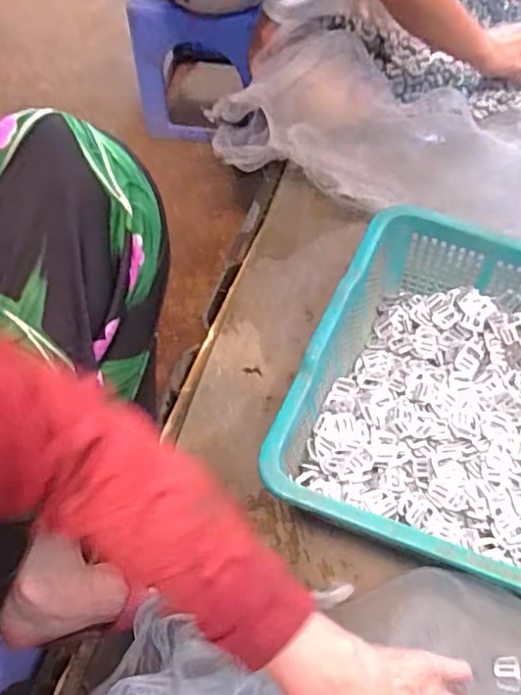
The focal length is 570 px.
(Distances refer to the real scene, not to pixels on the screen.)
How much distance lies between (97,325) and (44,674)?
387 millimetres

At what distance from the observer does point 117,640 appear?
536mm

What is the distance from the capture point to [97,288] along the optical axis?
14.76 inches

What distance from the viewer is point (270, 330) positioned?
74.0 cm

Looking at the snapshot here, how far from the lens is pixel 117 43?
138.1 centimetres

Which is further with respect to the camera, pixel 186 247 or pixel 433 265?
pixel 186 247

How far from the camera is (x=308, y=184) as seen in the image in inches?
35.28

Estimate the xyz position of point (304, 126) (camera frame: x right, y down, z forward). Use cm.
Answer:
(6.9, -29.8, 88.8)

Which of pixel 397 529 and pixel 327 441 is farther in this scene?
pixel 327 441

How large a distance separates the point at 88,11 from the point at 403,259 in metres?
1.07

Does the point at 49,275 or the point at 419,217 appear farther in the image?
the point at 419,217

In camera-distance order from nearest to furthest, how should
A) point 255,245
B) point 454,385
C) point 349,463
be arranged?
point 349,463 < point 454,385 < point 255,245

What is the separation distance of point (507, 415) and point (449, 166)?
0.45 metres

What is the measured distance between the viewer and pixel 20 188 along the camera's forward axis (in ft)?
1.19

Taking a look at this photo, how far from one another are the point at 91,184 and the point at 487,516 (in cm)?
44.9

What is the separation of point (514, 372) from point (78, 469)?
19.83 inches

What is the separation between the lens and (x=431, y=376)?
63.6 cm

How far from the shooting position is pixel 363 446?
1.904ft

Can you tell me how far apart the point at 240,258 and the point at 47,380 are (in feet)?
1.81

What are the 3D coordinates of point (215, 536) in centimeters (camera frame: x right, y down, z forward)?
(-2.5, 10.5, 30.2)

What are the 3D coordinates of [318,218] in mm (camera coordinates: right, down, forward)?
(89, -174, 866)

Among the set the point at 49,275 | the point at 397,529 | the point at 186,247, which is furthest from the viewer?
the point at 186,247

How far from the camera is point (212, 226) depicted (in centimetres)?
105.1
